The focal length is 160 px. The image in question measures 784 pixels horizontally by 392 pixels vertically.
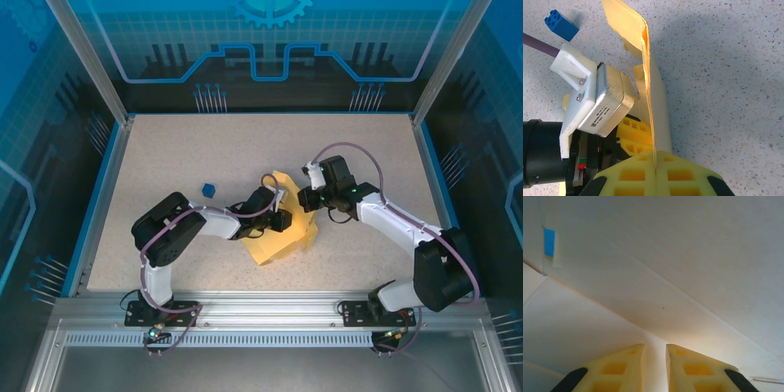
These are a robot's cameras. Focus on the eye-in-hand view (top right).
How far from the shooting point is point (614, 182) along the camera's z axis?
0.060m

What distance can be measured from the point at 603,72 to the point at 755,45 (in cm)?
18.4

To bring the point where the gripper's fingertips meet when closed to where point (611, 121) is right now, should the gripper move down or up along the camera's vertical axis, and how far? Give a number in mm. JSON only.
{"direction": "up", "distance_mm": 18}

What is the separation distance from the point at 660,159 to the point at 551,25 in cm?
31.1

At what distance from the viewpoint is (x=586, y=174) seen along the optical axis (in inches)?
4.86

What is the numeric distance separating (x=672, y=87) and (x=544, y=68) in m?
0.274

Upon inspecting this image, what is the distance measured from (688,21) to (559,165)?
9.25 inches

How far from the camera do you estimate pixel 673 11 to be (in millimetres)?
243

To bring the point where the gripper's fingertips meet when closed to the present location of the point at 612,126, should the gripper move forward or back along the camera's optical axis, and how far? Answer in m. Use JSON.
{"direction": "forward", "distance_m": 0.032}

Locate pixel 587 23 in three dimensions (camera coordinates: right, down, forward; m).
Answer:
(-0.129, -0.147, 0.305)

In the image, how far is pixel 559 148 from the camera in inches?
5.31

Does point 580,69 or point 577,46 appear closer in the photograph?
point 580,69

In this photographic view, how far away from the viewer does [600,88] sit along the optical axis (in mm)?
106

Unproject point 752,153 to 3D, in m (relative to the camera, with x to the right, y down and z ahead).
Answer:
(0.108, 0.059, 0.173)

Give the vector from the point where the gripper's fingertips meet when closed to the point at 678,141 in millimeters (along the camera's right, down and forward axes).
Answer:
(29, 19, 110)

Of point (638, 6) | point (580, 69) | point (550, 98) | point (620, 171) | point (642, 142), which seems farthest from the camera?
point (550, 98)

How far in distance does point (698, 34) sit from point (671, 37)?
3.9 centimetres

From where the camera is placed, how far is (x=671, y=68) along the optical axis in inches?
8.87

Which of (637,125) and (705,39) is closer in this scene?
(637,125)

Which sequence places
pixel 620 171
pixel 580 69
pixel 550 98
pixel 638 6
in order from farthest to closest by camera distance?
pixel 550 98, pixel 638 6, pixel 580 69, pixel 620 171

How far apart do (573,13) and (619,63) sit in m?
0.176

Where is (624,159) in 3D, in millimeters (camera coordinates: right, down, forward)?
(-26, 52, 139)

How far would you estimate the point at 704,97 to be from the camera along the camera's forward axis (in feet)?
0.664

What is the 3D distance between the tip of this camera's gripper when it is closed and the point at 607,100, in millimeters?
48

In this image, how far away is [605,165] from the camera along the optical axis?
13.8 centimetres

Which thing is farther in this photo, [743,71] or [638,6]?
[638,6]

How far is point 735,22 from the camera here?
20.7 centimetres
